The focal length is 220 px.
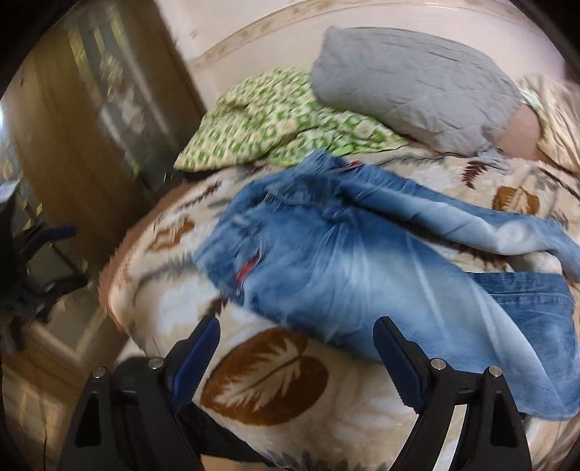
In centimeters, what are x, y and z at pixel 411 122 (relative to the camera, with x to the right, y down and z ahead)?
(26.2, -29.6, 37.9)

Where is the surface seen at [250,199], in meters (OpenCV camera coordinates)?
(-0.074, -0.096, 0.368)

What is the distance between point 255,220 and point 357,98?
0.419 m

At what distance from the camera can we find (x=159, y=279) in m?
0.354

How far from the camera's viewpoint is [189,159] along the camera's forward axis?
0.608 meters

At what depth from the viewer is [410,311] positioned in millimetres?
179

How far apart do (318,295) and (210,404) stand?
180 millimetres

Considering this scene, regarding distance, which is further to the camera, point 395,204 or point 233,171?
point 233,171

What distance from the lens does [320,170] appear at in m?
0.385

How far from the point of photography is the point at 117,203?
2.565 feet

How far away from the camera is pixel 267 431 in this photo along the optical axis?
16.6 cm

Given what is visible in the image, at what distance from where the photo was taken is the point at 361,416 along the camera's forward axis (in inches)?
5.96

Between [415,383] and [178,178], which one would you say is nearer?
[415,383]

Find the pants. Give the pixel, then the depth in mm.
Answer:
(344, 261), 241 mm

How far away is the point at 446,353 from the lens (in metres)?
0.136

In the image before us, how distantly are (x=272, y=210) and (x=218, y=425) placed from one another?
0.300 metres

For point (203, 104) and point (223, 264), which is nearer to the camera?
point (223, 264)

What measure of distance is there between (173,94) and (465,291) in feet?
4.465
